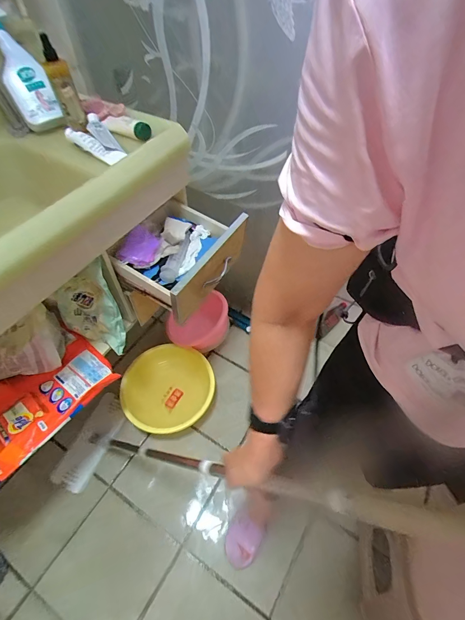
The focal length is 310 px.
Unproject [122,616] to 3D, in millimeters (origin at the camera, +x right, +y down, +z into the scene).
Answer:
(-290, 811, 826)

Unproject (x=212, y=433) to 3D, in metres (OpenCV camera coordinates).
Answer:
(-0.070, 0.436, 1.107)

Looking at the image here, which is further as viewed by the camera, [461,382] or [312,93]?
[461,382]

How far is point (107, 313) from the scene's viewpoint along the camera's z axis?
0.819 m

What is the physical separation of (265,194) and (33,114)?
603mm

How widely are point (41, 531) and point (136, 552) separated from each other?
0.288 meters

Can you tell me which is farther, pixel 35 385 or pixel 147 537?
pixel 147 537

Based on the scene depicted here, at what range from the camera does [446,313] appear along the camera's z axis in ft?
0.798

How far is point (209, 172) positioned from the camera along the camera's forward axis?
3.097 ft

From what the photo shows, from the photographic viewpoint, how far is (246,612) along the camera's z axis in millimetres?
839

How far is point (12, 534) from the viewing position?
0.919m

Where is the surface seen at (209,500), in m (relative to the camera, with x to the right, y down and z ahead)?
(-0.071, 0.599, 0.985)

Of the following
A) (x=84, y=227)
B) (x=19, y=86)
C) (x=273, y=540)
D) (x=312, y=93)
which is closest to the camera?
(x=312, y=93)

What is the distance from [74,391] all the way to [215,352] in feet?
1.967

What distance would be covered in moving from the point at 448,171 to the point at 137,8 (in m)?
0.854

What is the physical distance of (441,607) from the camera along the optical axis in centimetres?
69.6

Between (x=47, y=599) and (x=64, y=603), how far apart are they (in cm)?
4.7

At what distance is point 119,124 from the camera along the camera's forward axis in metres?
0.748

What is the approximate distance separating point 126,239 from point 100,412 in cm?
69.7

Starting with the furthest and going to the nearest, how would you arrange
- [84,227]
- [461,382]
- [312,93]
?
[84,227], [461,382], [312,93]

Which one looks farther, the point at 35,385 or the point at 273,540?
the point at 273,540

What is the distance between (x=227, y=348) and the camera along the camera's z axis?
1.321 meters

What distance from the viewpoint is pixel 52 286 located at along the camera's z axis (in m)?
0.623
